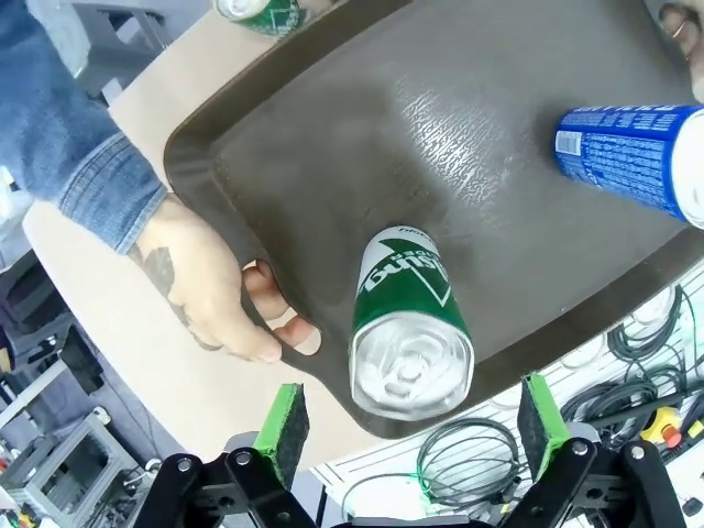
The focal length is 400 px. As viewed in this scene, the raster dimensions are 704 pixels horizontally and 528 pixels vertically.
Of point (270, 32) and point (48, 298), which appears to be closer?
point (270, 32)

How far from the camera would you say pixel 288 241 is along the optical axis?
27.3 cm

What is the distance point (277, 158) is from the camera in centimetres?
25.4

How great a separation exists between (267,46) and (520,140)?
29.0cm

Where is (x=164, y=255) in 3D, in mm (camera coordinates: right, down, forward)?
(-106, -7, 209)

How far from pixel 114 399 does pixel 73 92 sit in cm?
211.9

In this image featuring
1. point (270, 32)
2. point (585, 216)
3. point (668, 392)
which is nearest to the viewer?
point (585, 216)

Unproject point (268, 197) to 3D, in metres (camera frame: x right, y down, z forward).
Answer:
(-0.056, -0.048, 0.264)

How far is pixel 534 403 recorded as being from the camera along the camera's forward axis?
0.111m

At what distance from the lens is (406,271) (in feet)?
0.621

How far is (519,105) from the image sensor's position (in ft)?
0.727

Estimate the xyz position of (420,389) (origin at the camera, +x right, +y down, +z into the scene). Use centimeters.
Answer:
(2.8, 4.9, 15.6)

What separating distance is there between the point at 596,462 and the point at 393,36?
24.0cm

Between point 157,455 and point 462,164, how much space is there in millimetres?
2323

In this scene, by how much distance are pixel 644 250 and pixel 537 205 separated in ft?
0.328

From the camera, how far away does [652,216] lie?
0.232m

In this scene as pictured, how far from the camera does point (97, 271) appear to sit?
1.624 feet

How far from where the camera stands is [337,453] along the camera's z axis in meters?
0.564

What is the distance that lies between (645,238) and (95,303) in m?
0.668

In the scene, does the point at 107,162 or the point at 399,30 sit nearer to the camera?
the point at 107,162

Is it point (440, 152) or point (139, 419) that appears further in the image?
point (139, 419)

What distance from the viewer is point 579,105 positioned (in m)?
0.215

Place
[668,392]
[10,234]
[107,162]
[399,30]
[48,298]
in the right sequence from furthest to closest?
[10,234]
[48,298]
[668,392]
[399,30]
[107,162]
